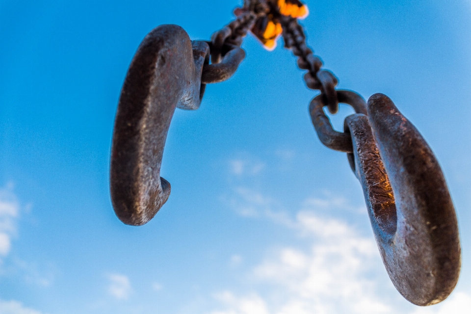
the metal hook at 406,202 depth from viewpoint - 38 centimetres
